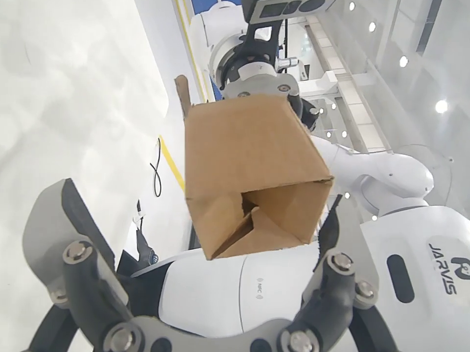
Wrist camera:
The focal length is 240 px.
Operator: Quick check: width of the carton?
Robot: 3.1 inches
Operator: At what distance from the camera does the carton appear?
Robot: 5.3 inches
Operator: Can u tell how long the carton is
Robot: 4.7 inches
